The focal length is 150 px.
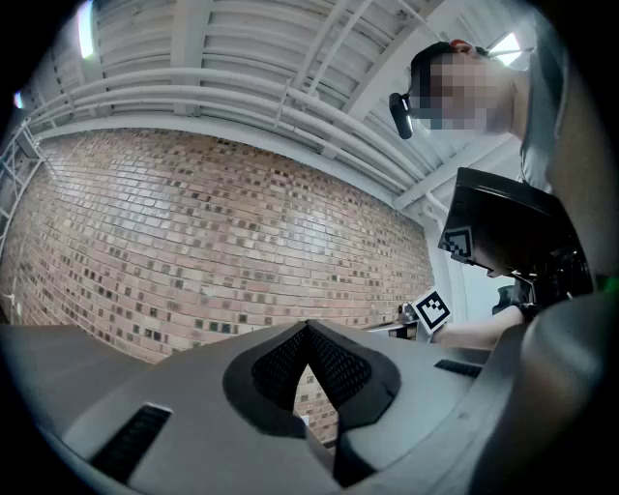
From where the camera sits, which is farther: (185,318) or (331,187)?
(331,187)

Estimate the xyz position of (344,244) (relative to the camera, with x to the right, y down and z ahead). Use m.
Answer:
(0.295, -0.007, 1.173)

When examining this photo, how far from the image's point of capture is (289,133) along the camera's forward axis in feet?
4.586

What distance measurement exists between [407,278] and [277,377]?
1774 millimetres

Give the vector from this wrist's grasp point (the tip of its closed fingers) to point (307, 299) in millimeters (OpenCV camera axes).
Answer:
(-19, 290, 776)

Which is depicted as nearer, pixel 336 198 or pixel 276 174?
pixel 276 174

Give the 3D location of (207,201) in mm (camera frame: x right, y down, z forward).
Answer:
(-658, -282, 816)

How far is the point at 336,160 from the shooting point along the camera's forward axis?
156.7 centimetres

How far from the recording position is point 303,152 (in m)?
1.362

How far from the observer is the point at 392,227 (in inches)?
62.64

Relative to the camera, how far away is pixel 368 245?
1.291m

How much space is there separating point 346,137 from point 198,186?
128.9cm

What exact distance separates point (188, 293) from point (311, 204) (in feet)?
3.414

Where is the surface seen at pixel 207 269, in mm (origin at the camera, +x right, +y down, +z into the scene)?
(-556, 134, 701)

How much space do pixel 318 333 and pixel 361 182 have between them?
6.035 feet

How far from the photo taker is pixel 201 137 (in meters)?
0.937

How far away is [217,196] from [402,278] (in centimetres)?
182.4

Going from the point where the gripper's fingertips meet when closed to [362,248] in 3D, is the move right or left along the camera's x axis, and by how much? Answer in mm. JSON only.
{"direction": "right", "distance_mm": 463}

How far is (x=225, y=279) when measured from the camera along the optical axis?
0.727m

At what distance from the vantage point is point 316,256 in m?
1.019

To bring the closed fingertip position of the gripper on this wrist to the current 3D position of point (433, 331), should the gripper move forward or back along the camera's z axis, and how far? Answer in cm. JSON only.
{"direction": "forward", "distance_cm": 7.1}

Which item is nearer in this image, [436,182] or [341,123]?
[341,123]

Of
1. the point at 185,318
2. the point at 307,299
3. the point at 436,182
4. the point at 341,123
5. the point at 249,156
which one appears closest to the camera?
the point at 185,318

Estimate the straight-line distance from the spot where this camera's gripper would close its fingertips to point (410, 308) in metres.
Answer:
0.245

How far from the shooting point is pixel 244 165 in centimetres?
102.2

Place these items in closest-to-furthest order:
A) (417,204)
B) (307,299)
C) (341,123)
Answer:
(307,299)
(341,123)
(417,204)
